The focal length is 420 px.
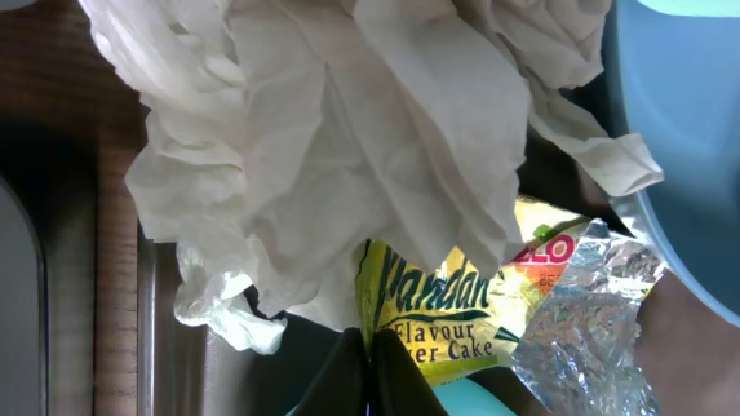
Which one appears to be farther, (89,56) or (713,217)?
(713,217)

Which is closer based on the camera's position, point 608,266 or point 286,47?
point 286,47

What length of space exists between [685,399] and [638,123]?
13.2 centimetres

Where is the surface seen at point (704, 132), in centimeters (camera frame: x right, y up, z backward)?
(10.9, 2.5, -13.7)

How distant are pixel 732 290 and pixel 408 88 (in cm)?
11.0

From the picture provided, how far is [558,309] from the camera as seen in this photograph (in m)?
0.14

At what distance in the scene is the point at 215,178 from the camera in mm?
81

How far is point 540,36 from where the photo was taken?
66 mm

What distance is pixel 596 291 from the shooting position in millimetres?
139

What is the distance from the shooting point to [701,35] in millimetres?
125

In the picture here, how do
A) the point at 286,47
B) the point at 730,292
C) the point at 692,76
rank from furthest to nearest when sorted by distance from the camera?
1. the point at 692,76
2. the point at 730,292
3. the point at 286,47

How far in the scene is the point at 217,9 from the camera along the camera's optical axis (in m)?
0.06

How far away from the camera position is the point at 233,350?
0.13 m

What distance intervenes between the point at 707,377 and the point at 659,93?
5.18 inches

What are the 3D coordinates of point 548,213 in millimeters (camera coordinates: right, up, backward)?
(53, -2, -126)

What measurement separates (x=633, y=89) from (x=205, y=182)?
0.409 ft

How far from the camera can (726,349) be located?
177 mm

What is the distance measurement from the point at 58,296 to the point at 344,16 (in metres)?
0.11

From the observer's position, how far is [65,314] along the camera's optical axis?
0.12m

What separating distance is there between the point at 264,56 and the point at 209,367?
104 millimetres

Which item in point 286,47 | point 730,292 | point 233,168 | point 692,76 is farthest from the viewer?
point 692,76

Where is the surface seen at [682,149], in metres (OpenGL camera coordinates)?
(0.102, 0.019, -0.137)
